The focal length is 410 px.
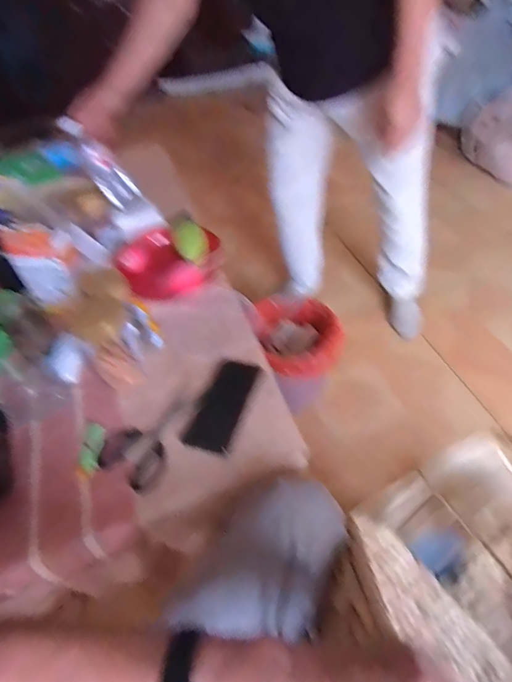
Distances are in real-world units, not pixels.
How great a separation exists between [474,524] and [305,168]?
0.937 meters

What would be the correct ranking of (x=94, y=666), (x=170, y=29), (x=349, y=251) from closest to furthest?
(x=94, y=666) → (x=170, y=29) → (x=349, y=251)

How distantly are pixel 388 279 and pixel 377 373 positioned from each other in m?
0.317

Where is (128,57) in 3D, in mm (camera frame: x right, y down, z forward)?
(-282, -627, 908)

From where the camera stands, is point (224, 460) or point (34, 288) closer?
point (224, 460)

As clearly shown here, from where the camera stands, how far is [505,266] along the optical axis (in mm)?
1299

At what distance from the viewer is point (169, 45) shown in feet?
3.023

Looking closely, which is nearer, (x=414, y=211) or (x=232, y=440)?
(x=232, y=440)

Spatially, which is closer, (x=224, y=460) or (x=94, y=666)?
(x=94, y=666)

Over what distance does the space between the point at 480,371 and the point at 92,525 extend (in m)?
1.075

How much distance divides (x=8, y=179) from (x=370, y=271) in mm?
1079

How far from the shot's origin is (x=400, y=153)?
100.0 centimetres

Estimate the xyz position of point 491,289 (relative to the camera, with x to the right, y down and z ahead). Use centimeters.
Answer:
(73.2, -16.0, 128.1)

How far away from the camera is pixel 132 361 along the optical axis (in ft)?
2.135

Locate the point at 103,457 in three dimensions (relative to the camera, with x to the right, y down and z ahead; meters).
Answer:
(-0.221, 0.169, 0.597)

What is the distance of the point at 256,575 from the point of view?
431 millimetres

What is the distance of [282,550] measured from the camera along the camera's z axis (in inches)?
16.82

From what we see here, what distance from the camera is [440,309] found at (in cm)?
129.3

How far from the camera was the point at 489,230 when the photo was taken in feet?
4.554

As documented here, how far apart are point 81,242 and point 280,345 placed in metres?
0.520

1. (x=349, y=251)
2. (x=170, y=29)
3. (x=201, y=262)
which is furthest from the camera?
(x=349, y=251)

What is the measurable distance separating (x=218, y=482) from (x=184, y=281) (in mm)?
404

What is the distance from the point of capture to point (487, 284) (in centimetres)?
129.3
